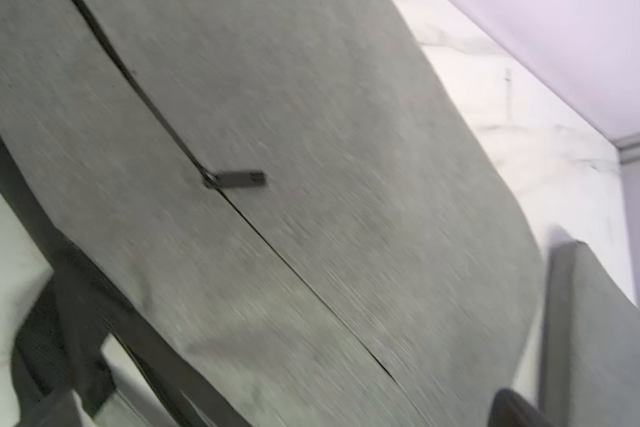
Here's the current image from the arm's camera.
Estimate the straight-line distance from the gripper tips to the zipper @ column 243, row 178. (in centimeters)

13.8 cm

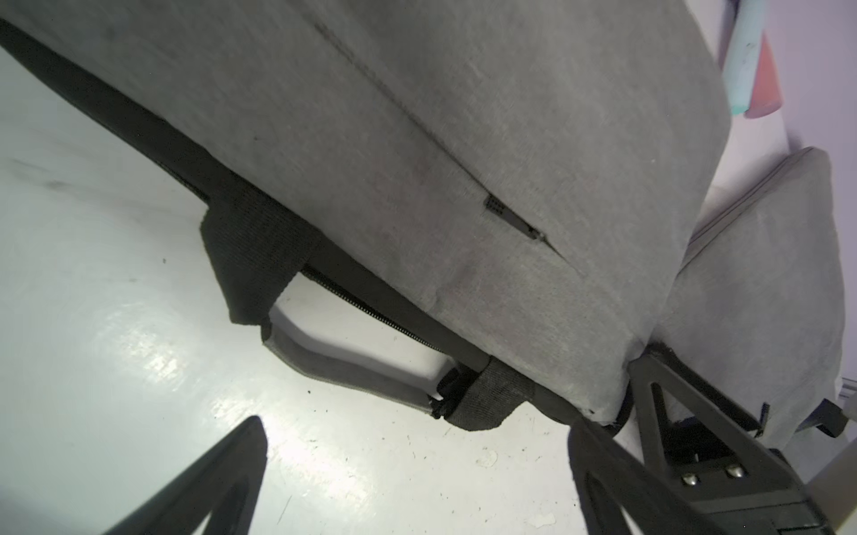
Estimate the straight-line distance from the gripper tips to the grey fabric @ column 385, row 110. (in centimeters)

12.0 cm

